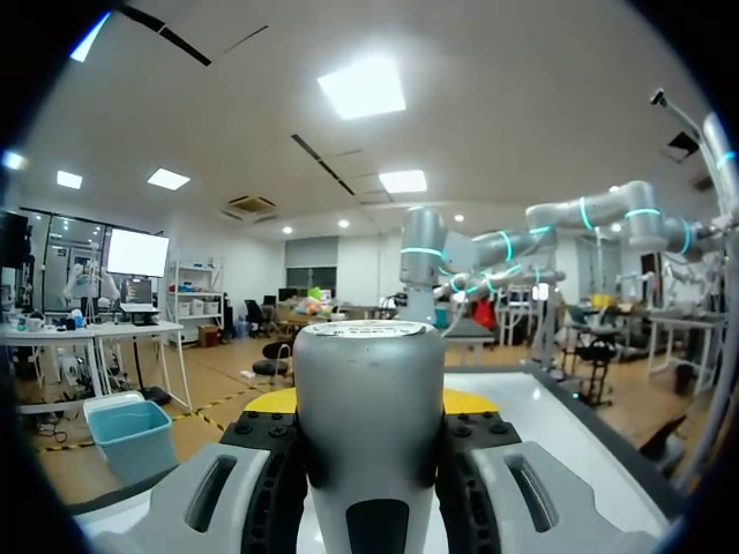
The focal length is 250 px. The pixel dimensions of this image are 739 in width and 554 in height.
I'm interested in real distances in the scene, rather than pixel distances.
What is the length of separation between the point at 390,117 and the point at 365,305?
3.961 m

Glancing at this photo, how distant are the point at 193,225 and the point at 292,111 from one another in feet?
11.622

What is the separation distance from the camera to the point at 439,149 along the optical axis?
7.891 ft

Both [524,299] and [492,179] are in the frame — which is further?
[524,299]

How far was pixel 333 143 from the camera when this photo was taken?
2.330m

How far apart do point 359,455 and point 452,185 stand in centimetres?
374.9

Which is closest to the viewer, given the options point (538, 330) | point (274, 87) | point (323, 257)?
point (274, 87)

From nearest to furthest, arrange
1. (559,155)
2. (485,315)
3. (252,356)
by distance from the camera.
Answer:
(559,155) → (252,356) → (485,315)

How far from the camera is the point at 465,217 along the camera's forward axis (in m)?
4.366

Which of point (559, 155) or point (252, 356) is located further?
point (252, 356)

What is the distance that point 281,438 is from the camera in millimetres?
64

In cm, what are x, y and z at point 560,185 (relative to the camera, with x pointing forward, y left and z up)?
(264.6, -276.9, 150.1)

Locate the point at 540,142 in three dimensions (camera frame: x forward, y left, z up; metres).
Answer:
(1.878, -1.819, 1.572)

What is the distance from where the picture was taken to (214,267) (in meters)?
4.221

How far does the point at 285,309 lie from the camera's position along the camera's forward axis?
193.26 inches

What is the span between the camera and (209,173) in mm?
2525

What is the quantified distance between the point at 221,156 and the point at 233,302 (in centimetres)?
336.2

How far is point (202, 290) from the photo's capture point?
3.847 metres

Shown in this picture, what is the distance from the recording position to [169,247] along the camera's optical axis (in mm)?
3313

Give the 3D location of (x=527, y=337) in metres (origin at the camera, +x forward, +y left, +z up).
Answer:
(3.940, -2.888, -0.991)

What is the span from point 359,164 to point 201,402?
3156mm

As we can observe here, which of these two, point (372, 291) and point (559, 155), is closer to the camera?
point (559, 155)

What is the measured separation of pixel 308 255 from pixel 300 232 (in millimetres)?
599
